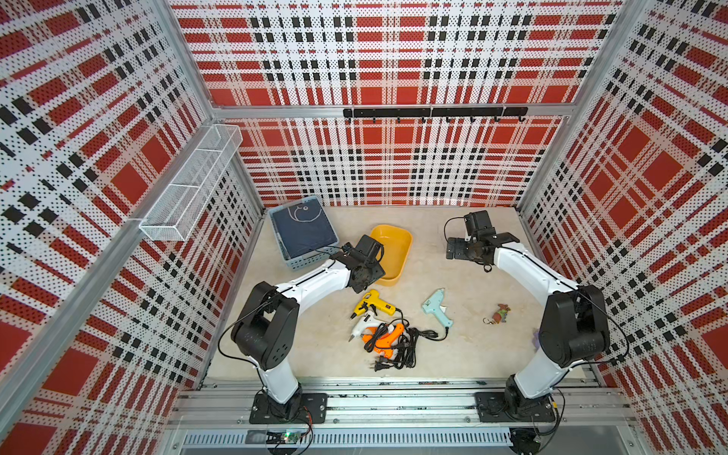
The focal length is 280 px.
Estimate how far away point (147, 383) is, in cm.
67.3
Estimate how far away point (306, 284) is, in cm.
54.2
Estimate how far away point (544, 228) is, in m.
1.128
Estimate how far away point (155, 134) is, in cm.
70.5
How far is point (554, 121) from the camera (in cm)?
96.7
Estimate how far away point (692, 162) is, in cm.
59.8
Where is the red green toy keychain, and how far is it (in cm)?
(500, 316), 90.4 cm
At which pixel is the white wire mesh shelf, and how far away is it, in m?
(173, 217), 0.695 m
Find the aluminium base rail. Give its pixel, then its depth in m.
(361, 414), 0.742 m
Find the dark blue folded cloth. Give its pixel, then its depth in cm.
(302, 228), 108.2 cm
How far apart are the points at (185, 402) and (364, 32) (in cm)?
115.4
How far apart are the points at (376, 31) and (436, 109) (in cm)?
28.4
